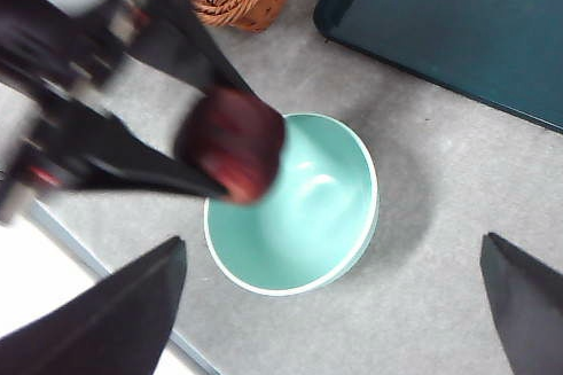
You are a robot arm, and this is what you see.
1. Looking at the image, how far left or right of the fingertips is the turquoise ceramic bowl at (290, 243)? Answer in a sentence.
The left/right gap between the gripper fingers and the turquoise ceramic bowl at (290, 243) measures 32mm left.
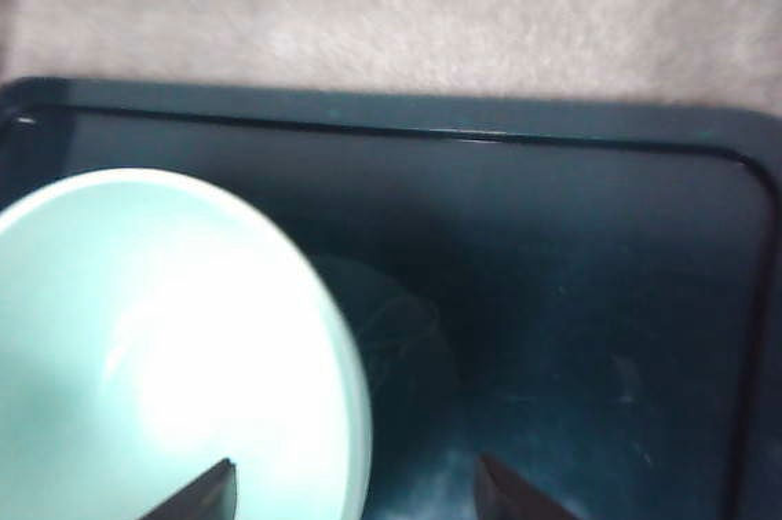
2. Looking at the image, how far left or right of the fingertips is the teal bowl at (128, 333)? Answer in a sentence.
The left/right gap between the gripper fingers and the teal bowl at (128, 333) measures 68mm left.
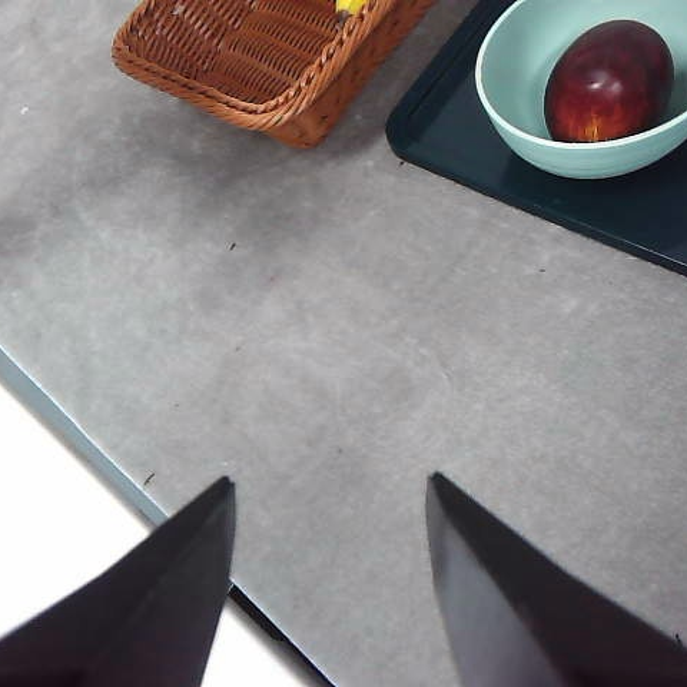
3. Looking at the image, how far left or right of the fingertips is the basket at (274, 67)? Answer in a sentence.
The left/right gap between the gripper fingers and the basket at (274, 67) measures 39mm left.
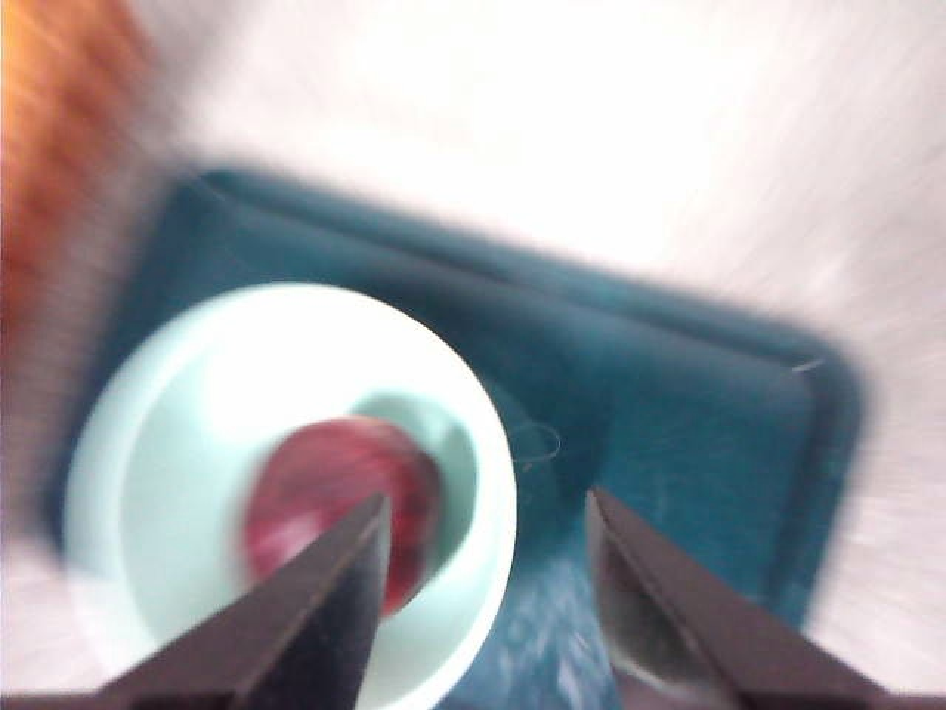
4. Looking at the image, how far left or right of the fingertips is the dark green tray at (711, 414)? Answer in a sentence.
The left/right gap between the gripper fingers and the dark green tray at (711, 414) measures 72mm right.
